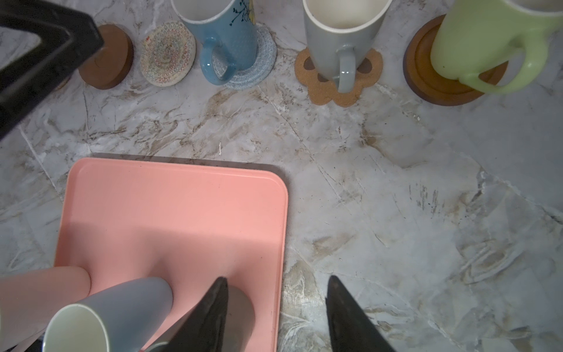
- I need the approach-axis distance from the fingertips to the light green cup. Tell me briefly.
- 5.6 inches or so.
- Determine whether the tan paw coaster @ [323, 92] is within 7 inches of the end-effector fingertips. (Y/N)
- N
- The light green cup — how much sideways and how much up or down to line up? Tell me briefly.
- Slide 7.2 inches to the right and 4.5 inches up.
